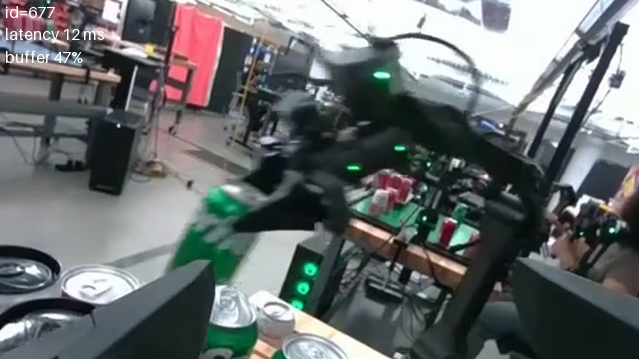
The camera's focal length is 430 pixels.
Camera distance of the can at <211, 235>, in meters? 0.39
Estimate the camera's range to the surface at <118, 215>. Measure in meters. 3.08
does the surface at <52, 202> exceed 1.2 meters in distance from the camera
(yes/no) yes
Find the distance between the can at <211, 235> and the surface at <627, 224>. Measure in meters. 1.77
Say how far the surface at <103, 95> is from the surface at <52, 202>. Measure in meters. 1.32
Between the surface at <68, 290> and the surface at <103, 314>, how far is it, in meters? 0.26
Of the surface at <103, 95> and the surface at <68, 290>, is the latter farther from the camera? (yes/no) no
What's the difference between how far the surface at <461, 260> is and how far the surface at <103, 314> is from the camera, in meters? 1.71
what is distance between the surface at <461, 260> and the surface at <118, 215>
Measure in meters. 2.40
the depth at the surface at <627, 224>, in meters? 1.61
